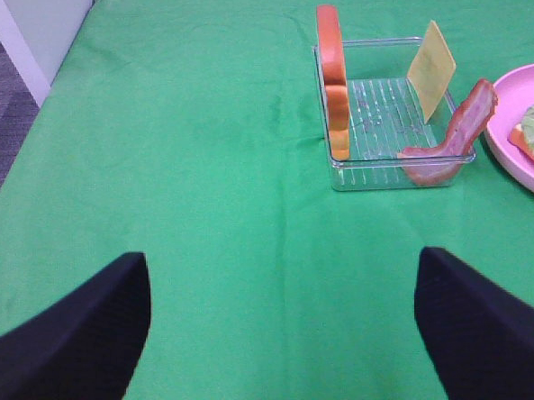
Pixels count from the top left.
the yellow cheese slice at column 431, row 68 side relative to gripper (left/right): right
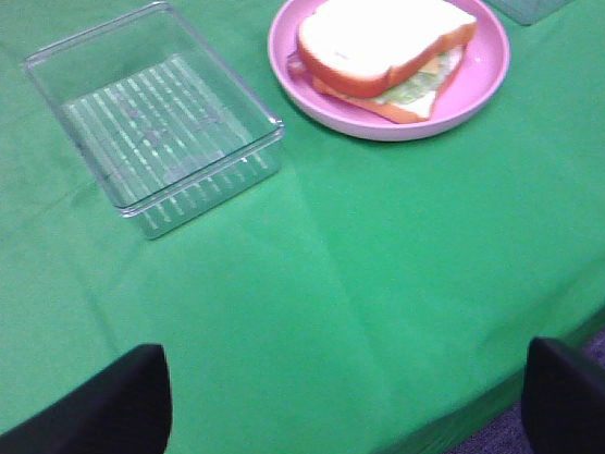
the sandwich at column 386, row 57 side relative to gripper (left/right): right
